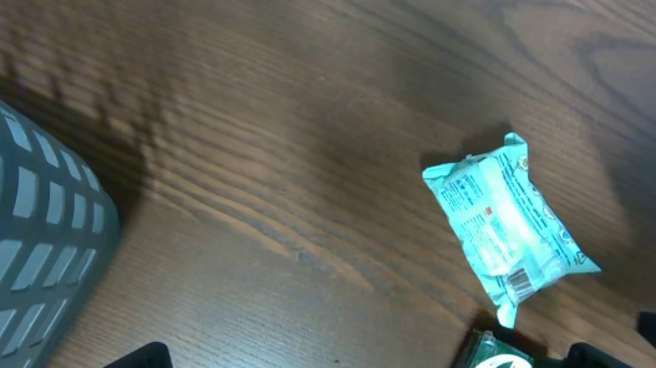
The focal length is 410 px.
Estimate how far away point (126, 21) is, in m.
0.30
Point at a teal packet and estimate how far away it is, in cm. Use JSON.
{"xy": [523, 253], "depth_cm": 27.2}
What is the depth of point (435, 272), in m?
0.30
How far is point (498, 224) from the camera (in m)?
0.28
